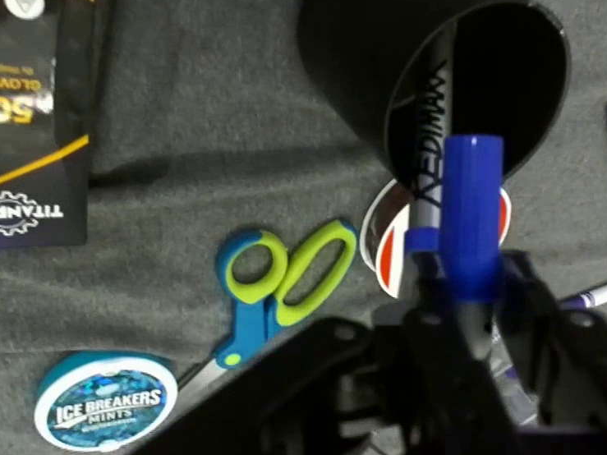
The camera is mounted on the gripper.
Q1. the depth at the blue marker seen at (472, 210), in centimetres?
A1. 16.2

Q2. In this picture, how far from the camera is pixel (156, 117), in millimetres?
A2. 289

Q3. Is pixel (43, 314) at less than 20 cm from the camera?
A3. no

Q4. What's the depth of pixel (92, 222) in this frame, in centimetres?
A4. 31.0

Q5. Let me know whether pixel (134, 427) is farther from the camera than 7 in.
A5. yes

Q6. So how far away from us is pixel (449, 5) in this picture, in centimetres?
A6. 20.5

